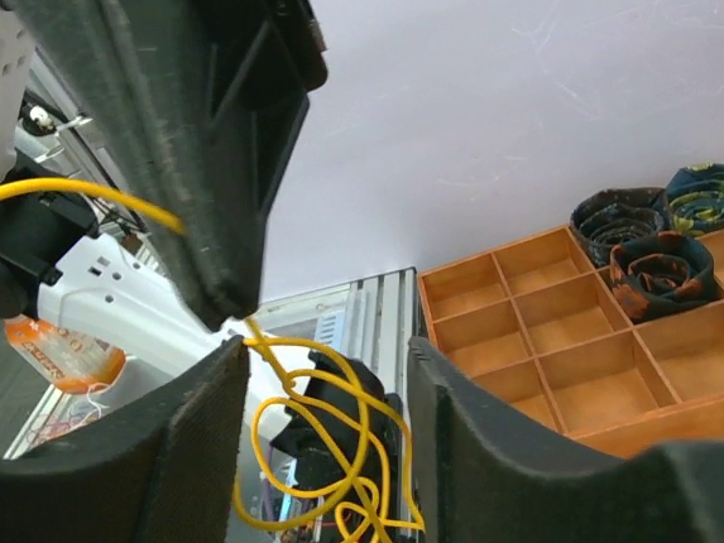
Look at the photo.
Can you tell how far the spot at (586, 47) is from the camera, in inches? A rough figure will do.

21 inches from the camera.

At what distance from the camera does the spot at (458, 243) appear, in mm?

Estimated at 694 millimeters.

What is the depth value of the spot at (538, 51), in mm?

Roughly 541 millimeters.

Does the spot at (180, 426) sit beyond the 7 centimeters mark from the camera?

yes

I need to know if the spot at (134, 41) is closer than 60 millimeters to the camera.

no

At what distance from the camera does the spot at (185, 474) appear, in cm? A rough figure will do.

Close to 9 centimeters.

